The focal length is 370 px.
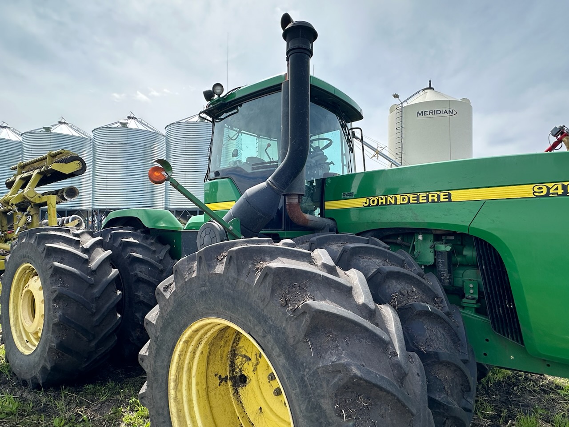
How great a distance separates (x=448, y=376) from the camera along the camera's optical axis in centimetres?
179

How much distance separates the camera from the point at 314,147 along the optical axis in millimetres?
3104

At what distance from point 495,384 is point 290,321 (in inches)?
105

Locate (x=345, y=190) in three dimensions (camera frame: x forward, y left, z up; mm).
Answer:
(2879, -476, 179)

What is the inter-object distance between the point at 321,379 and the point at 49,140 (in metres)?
16.3

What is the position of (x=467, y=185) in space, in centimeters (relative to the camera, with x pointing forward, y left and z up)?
(226, -112, 17)

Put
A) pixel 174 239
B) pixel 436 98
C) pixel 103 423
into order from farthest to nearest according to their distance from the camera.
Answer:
pixel 436 98 > pixel 174 239 > pixel 103 423

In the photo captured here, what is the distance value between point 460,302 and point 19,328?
364cm

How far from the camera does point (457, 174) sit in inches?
91.0

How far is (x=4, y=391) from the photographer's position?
2.95m

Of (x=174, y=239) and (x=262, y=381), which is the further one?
(x=174, y=239)

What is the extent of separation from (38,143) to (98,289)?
47.4 ft

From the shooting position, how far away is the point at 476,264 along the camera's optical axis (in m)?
2.35

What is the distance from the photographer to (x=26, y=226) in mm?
6457

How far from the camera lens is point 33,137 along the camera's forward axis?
14273 millimetres

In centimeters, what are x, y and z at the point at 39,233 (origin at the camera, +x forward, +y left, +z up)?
(309, 206, -17)

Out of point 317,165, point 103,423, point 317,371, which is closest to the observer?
point 317,371

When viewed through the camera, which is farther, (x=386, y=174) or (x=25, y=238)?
(x=25, y=238)

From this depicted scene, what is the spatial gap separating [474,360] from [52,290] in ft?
9.35

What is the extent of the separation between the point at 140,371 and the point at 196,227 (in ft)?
4.42

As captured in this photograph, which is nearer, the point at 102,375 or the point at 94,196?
the point at 102,375

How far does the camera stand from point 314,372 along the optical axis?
1276 millimetres

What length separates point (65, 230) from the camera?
329 centimetres
